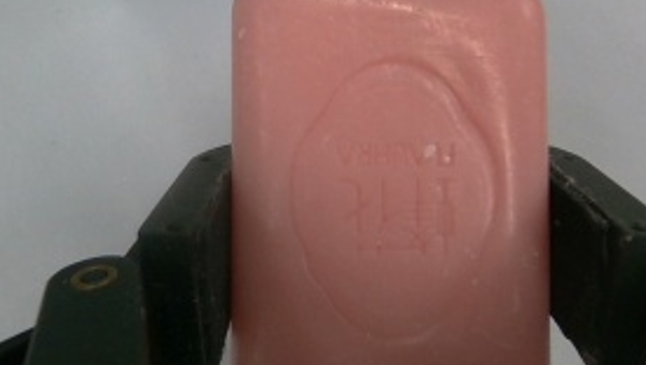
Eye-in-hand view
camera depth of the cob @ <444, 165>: not visible
point-to-point distance the spot at pixel <502, 146>–the spot at pixel <221, 188>: 45 mm
the pink soap bar @ <389, 193> camera distance: 80 mm
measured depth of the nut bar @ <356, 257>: not in view
